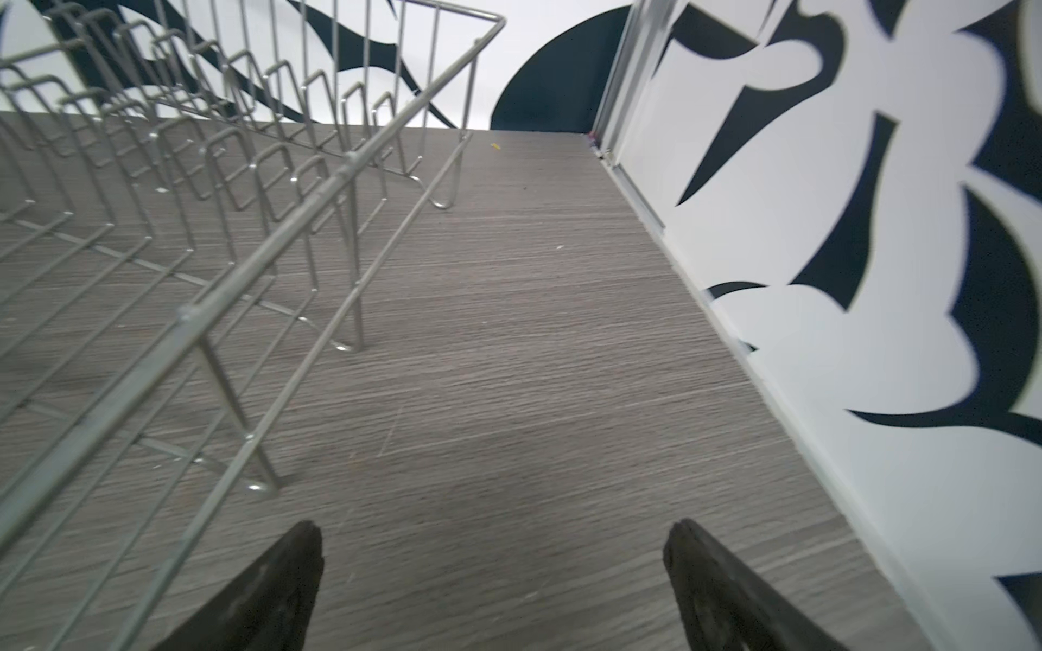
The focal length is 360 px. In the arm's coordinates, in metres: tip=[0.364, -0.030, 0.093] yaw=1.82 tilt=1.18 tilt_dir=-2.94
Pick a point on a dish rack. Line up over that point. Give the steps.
Dish rack: at (164, 234)
Spot straight below the gripper: (474, 588)
Gap right in the picture ≈ -0.217 m
Gap up in the picture ≈ 0.188 m
Picture right, in the arm's axes = (cos(yaw), sin(yaw)) = (cos(1.82), sin(1.82)) = (-0.247, 0.969)
Picture up, in the arm's axes = (-sin(yaw), cos(yaw)) = (-0.969, -0.247)
Move = gap right × picture right + gap up × picture up = -0.217 × (-0.247, 0.969) + 0.188 × (-0.969, -0.247) = (-0.129, -0.257) m
Target = tip + move = (0.364, -0.030) + (-0.129, -0.257) = (0.235, -0.287) m
Length of the move = √((-0.129)² + (-0.257)²) = 0.288 m
Already lined up (within 0.02 m)? 0.288 ≥ 0.02, so no
